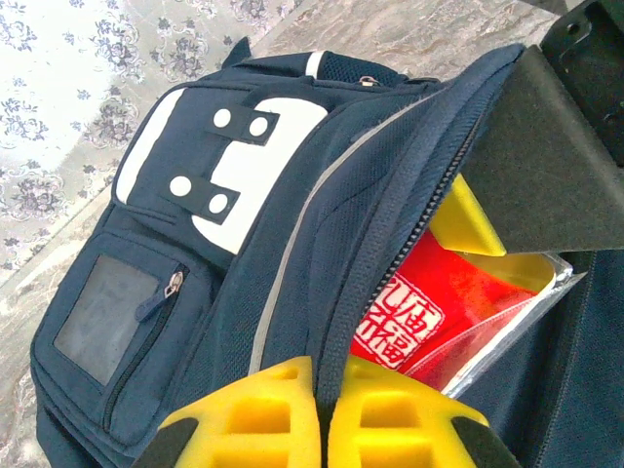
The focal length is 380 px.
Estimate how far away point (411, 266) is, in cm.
15.8
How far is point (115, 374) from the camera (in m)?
0.252
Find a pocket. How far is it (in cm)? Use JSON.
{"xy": [133, 297], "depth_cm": 27.1}
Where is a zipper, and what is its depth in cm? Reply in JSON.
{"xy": [168, 296], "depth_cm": 24.8}
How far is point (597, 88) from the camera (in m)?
0.094
